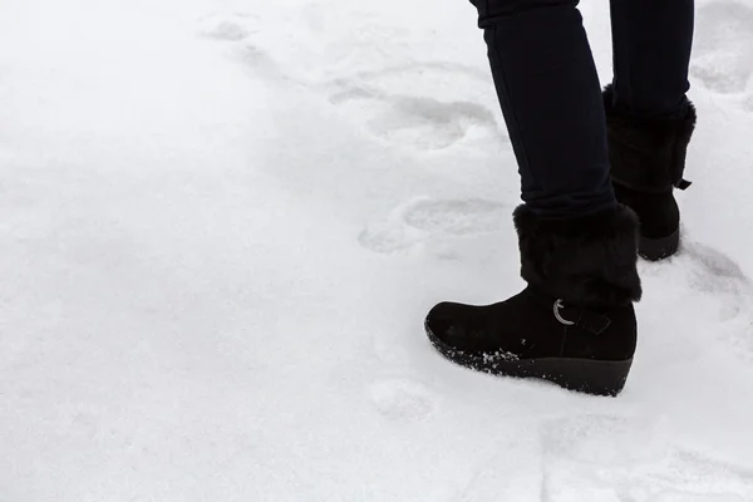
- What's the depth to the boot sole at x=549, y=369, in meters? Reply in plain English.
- Its depth is about 1.60 m.
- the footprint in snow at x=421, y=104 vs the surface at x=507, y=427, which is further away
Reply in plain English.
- The footprint in snow at x=421, y=104 is more distant.
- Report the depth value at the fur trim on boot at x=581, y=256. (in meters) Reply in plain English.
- It's about 1.50 m away.
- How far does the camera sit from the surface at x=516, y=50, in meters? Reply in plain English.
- Roughly 1.43 m from the viewpoint.
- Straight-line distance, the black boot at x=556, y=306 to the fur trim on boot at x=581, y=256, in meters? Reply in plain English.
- Estimated: 0.09 m.
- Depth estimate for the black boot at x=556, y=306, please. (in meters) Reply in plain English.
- It's roughly 1.57 m from the lens.
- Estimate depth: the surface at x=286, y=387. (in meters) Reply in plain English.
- 1.59 m or so.
